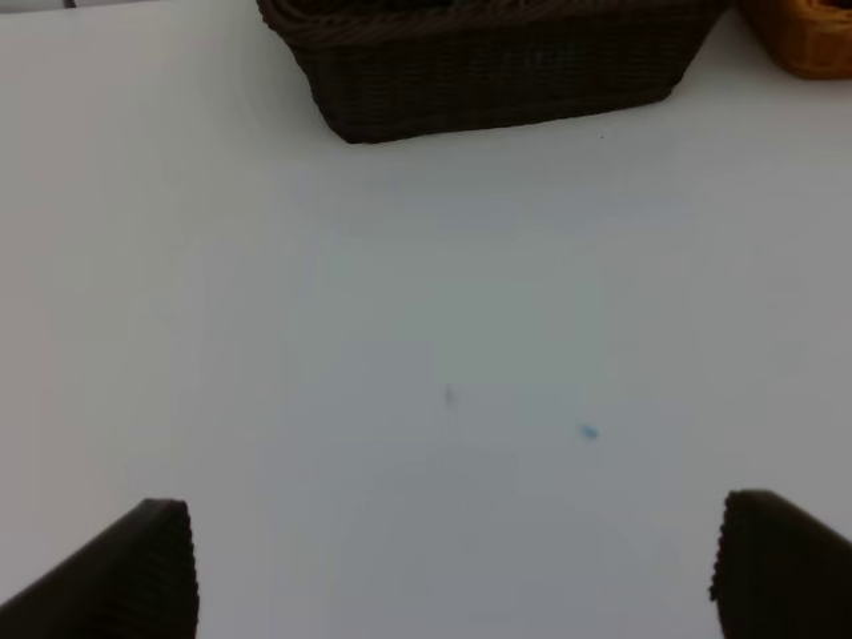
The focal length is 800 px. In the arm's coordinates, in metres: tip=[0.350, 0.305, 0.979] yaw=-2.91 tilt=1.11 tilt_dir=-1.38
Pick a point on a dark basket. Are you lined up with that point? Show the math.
Dark basket: at (493, 73)
Going straight down, the gripper lands: below the picture
Error right in the picture ≈ 0.051 m
Error up in the picture ≈ 0.393 m
Picture right, in the arm's axes = (cos(yaw), sin(yaw)) = (cos(-2.91), sin(-2.91)) = (-0.973, -0.230)
Picture up, in the arm's axes = (-sin(yaw), cos(yaw)) = (0.230, -0.973)
Move = error right · picture right + error up · picture up = 0.051 · (-0.973, -0.230) + 0.393 · (0.230, -0.973) = (0.041, -0.394) m
Target = tip + move = (0.350, 0.305) + (0.041, -0.394) = (0.391, -0.089) m
Length of the move = √(0.041² + (-0.394)²) = 0.396 m
Lined up (within 0.02 m)? 0.396 ≥ 0.02, so no
